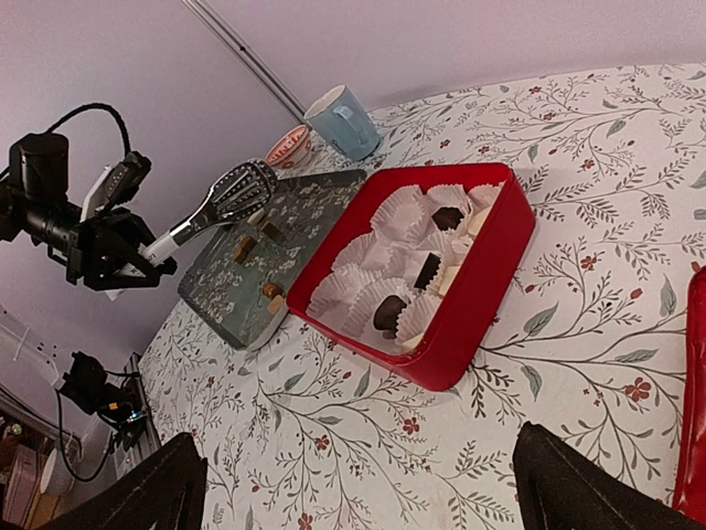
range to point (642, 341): 18.6 centimetres
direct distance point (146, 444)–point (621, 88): 81.3 centimetres
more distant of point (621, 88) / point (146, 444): Point (146, 444)
